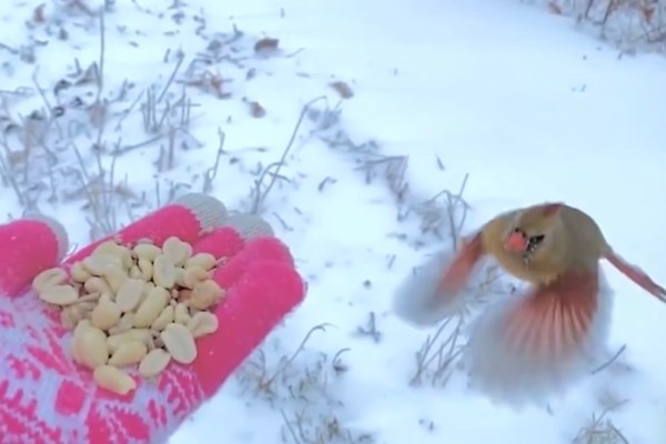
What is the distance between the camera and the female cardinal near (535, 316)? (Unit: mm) 1337 millimeters.
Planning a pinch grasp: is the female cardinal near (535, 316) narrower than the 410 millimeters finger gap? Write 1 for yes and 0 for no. 1
